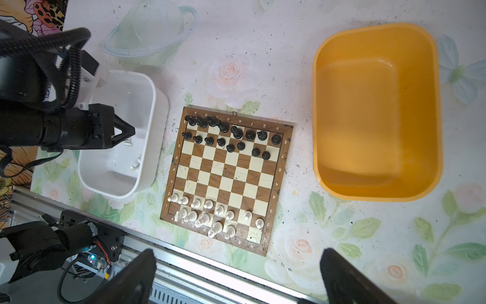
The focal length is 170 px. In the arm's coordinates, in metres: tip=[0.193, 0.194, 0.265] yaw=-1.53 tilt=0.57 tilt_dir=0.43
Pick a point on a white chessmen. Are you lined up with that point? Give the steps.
White chessmen: pixel (259, 223)
Where the gripper would land: (266, 195)
Gap right in the picture ≈ -0.014 m
Gap up in the picture ≈ -0.048 m
Picture right, in the arm's axes = (cos(yaw), sin(yaw)) = (cos(-1.53), sin(-1.53)) = (0.041, -0.999)
Picture up, in the arm's axes = (-sin(yaw), cos(yaw)) = (0.999, 0.041)
Move = gap right * picture right + gap up * picture up = -0.014 * (0.041, -0.999) + (-0.048) * (0.999, 0.041) = (-0.049, 0.012) m
New position = tip + move = (0.193, 0.194) + (-0.049, 0.012) = (0.144, 0.206) m
Length of the move = sqrt((-0.049)^2 + 0.012^2) = 0.050 m
Lined up (within 0.02 m)? 0.050 >= 0.02, so no
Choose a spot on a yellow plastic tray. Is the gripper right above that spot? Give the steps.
Yellow plastic tray: pixel (377, 113)
Where the gripper would land: (266, 195)
Gap right in the picture ≈ 0.199 m
Gap up in the picture ≈ 0.140 m
Picture right, in the arm's axes = (cos(yaw), sin(yaw)) = (cos(-1.53), sin(-1.53)) = (0.041, -0.999)
Picture up, in the arm's axes = (-sin(yaw), cos(yaw)) = (0.999, 0.041)
Move = gap right * picture right + gap up * picture up = 0.199 * (0.041, -0.999) + 0.140 * (0.999, 0.041) = (0.148, -0.193) m
New position = tip + move = (0.193, 0.194) + (0.148, -0.193) = (0.341, 0.001) m
Length of the move = sqrt(0.148^2 + (-0.193)^2) = 0.243 m
Lined up (within 0.02 m)? 0.243 >= 0.02, so no
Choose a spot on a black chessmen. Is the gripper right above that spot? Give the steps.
Black chessmen: pixel (186, 134)
Where the gripper would land: (266, 195)
Gap right in the picture ≈ -0.163 m
Gap up in the picture ≈ 0.117 m
Picture right, in the arm's axes = (cos(yaw), sin(yaw)) = (cos(-1.53), sin(-1.53)) = (0.041, -0.999)
Picture up, in the arm's axes = (-sin(yaw), cos(yaw)) = (0.999, 0.041)
Move = gap right * picture right + gap up * picture up = -0.163 * (0.041, -0.999) + 0.117 * (0.999, 0.041) = (0.110, 0.168) m
New position = tip + move = (0.193, 0.194) + (0.110, 0.168) = (0.303, 0.362) m
Length of the move = sqrt(0.110^2 + 0.168^2) = 0.201 m
Lined up (within 0.02 m)? 0.201 >= 0.02, so no
